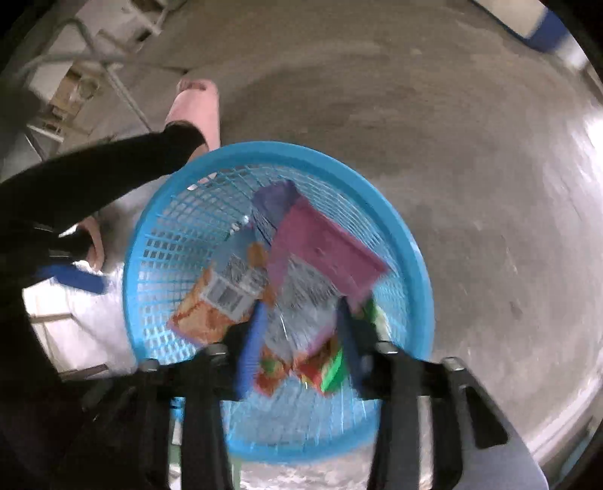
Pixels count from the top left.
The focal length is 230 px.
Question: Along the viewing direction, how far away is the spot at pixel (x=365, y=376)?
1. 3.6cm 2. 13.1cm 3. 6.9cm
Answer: 3. 6.9cm

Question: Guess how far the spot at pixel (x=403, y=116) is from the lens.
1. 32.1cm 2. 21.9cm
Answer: 1. 32.1cm

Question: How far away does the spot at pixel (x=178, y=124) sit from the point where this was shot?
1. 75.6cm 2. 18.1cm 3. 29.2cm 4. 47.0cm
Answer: 3. 29.2cm

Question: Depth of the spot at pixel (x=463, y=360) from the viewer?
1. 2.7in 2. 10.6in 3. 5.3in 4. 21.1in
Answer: 2. 10.6in

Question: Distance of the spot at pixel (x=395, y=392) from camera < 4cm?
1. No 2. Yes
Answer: 1. No

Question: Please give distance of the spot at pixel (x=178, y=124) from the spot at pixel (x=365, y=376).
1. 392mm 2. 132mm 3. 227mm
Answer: 1. 392mm

